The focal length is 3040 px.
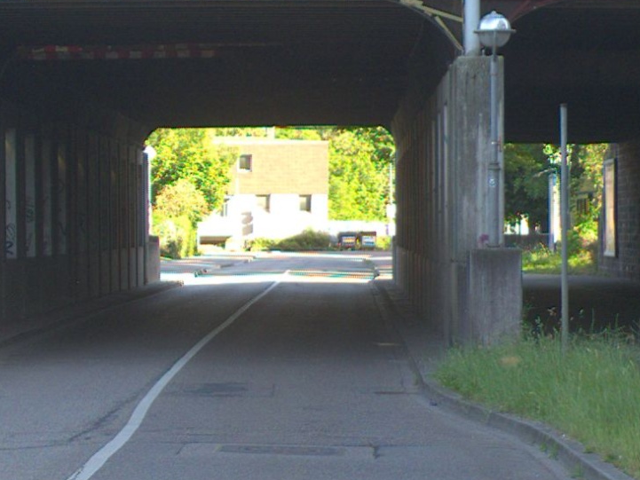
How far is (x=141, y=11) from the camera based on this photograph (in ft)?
146

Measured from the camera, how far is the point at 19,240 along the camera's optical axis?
50.6 metres

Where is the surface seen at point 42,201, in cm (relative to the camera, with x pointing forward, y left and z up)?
(5381, 491, 67)

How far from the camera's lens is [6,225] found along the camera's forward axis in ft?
157

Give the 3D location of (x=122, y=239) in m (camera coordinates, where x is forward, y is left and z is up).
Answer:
(71.02, 4.62, 0.02)

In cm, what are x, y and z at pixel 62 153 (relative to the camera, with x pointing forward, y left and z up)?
(5700, 482, 160)

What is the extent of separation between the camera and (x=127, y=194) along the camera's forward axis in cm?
7117

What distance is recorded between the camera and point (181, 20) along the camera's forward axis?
1839 inches

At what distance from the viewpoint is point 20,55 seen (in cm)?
4930

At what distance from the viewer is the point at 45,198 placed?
177 feet

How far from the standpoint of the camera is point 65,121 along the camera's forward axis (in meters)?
57.0

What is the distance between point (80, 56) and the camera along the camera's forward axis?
50915 millimetres
